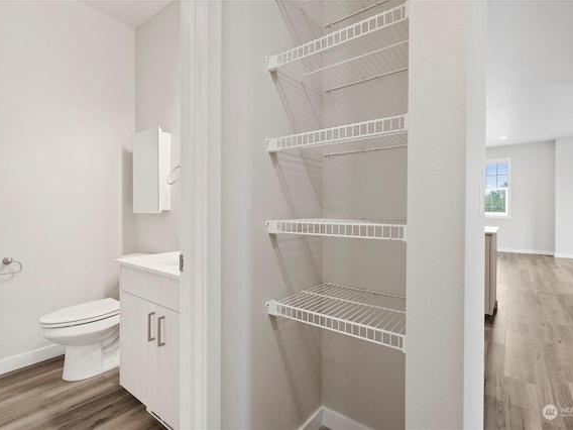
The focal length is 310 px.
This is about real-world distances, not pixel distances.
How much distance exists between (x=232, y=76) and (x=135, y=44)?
7.46 feet

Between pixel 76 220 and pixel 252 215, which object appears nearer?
pixel 252 215

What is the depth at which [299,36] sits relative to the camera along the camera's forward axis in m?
1.53

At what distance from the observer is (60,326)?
1.97 m

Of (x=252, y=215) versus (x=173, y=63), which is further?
(x=173, y=63)

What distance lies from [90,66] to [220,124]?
2186 mm

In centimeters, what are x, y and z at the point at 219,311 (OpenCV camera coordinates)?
(-26, 37, 121)

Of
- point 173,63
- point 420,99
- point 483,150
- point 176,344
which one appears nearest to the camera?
point 420,99

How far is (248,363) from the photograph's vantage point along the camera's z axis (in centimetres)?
129

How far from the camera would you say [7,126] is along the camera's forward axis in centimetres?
226

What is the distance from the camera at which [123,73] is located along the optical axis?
9.33 feet

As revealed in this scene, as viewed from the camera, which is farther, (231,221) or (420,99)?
(231,221)

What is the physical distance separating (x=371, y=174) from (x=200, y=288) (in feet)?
2.99

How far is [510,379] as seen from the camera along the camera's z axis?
2120 mm

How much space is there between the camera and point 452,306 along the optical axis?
84 centimetres

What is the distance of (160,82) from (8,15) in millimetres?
1029

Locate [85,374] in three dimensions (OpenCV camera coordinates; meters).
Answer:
(-1.35, 1.07, 2.14)

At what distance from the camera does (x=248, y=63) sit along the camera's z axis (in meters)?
1.27

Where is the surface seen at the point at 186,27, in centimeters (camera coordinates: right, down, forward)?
(-37, -70, 118)

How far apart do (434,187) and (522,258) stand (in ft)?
24.9

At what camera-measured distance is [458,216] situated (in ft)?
2.72

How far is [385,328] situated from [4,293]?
260 centimetres

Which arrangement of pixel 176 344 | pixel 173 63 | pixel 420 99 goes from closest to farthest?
1. pixel 420 99
2. pixel 176 344
3. pixel 173 63
